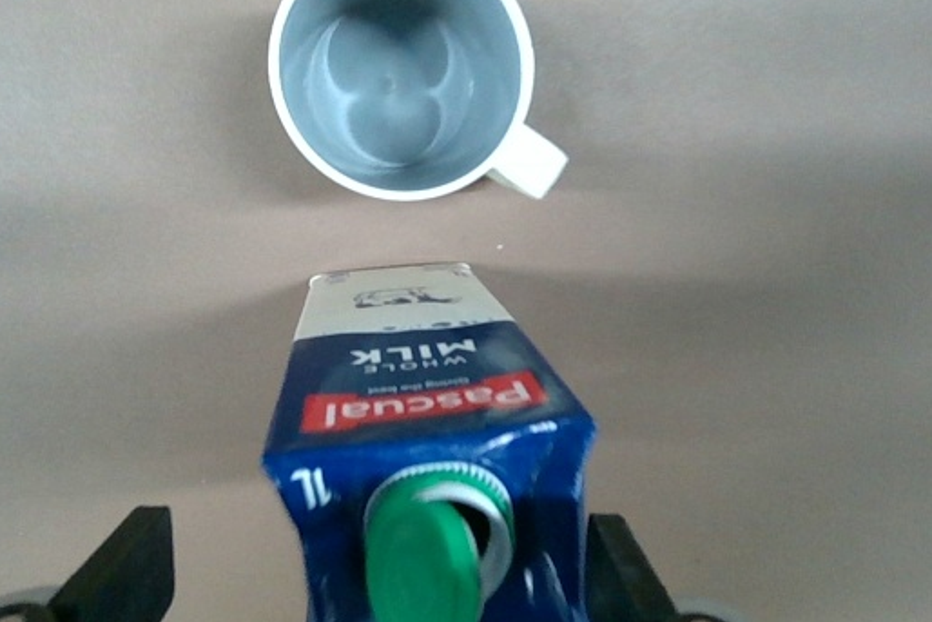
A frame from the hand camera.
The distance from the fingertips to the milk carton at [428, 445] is 0.039 m.
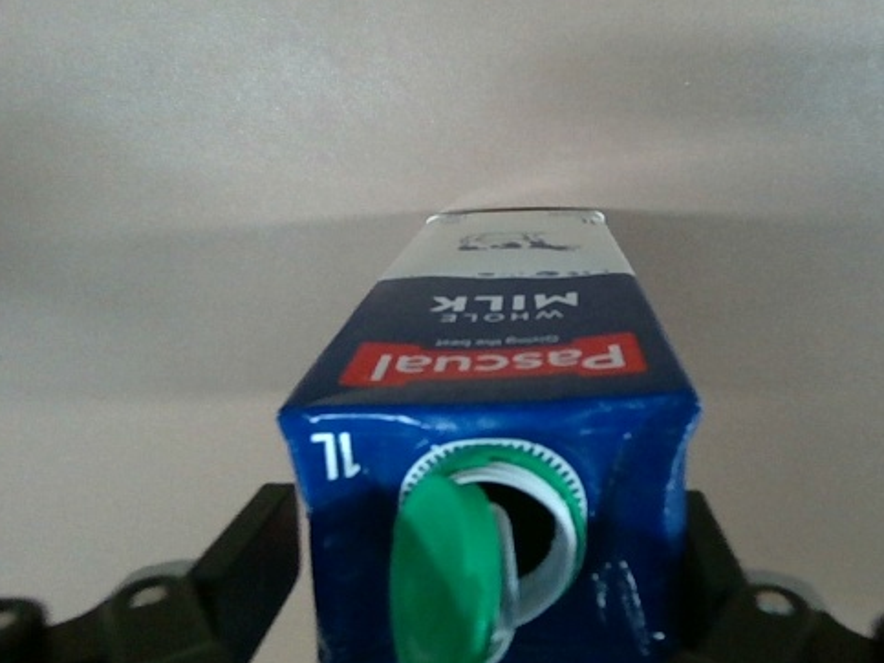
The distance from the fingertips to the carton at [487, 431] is 0.059 m.
